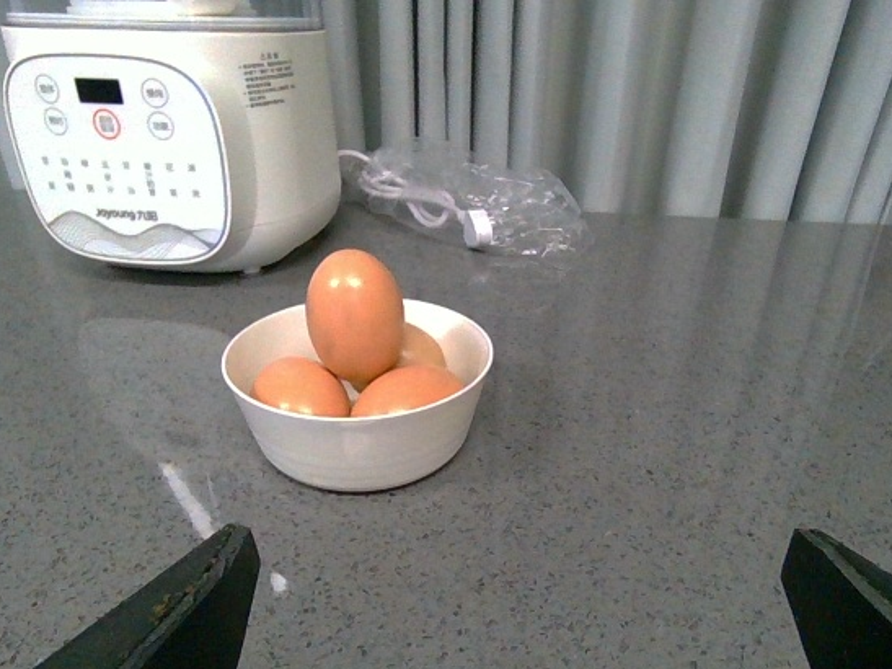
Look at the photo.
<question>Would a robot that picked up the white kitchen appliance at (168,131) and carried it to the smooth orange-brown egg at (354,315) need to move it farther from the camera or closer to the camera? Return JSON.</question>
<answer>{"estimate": "closer"}</answer>
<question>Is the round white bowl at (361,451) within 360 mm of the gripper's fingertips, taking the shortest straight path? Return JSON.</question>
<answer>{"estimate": true}</answer>
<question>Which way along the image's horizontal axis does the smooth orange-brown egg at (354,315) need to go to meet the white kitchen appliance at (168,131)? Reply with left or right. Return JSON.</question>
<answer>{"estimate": "left"}</answer>
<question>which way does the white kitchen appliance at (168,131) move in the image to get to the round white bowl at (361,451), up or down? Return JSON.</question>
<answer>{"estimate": "down"}</answer>
